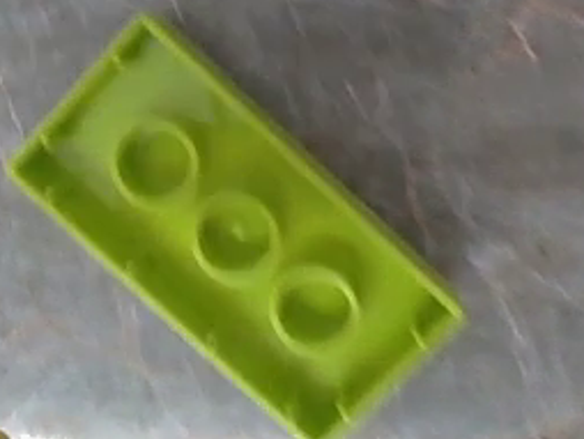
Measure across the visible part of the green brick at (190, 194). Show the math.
Physical size ≈ 6.4 cm
Endpoints: (75, 87), (395, 384)
Size in pixels = √((395 - 75)² + (384 - 87)²) = 437 px
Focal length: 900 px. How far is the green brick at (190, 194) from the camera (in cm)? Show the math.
Depth = focal length × physical size / size in pixels = 900 × 6.4 / 437 = 13.2 cm
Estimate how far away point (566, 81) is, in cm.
13.8
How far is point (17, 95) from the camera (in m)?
0.144
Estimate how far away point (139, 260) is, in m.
0.140
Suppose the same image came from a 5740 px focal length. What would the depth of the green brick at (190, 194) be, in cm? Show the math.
Depth = focal length × physical size / size in pixels = 5740 × 6.4 / 437 = 84.1 cm
